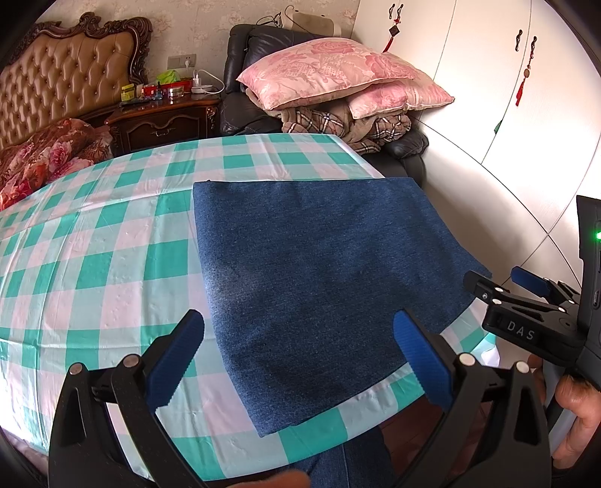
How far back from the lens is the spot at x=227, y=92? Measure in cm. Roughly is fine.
97
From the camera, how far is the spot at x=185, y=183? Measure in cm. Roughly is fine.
35
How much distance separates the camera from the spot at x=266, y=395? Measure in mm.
139
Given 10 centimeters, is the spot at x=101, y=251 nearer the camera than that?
No.
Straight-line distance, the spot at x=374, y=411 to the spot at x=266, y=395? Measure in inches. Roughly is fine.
4
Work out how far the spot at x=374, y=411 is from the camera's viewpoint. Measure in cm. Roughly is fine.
17
